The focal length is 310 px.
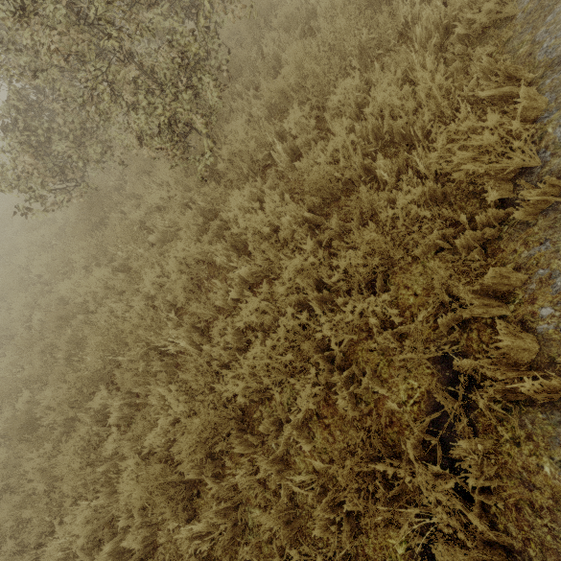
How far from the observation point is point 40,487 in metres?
4.32

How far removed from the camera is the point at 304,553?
269 centimetres

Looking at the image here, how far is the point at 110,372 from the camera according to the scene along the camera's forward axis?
16.6 feet

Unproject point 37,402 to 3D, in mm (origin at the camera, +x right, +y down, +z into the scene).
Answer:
(-4614, 2328, 5917)

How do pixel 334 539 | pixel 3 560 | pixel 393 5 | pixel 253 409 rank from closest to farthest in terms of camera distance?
pixel 334 539
pixel 253 409
pixel 393 5
pixel 3 560

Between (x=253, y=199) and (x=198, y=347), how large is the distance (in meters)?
2.17

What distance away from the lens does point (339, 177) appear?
11.7ft

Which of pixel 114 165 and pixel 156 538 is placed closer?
pixel 156 538

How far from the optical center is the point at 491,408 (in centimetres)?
229

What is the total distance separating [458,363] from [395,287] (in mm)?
891

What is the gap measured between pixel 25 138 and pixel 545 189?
7.37 metres

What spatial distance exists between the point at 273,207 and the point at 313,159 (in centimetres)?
83

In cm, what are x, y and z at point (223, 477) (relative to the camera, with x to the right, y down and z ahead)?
(-63, 221, 341)

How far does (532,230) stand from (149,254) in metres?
5.08

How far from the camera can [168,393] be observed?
376cm

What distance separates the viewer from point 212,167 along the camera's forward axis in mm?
5030

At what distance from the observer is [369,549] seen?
7.98ft

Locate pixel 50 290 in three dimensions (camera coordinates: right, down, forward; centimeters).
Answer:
(-550, 24, 750)

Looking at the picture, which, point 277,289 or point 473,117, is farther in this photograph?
point 277,289

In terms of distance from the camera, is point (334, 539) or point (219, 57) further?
point (219, 57)

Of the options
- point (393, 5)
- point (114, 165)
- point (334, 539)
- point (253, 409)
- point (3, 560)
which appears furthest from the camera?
point (114, 165)

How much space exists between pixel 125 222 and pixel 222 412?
3.98 meters

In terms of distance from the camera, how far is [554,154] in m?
2.35
